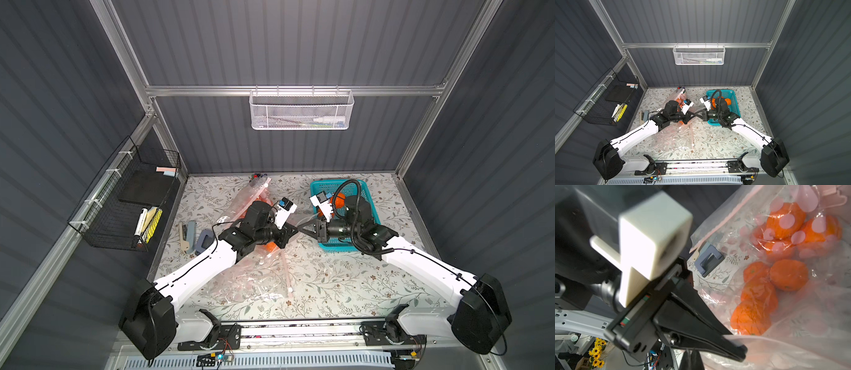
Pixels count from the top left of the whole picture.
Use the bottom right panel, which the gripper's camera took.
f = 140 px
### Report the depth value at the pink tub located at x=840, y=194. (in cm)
26.8 centimetres

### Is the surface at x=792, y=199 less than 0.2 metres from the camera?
no

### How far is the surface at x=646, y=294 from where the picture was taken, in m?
0.118 metres

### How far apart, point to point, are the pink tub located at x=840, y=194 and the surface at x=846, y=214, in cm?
4.9 centimetres

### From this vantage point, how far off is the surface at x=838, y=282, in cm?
27.1 centimetres

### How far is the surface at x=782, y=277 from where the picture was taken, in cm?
29.1 centimetres

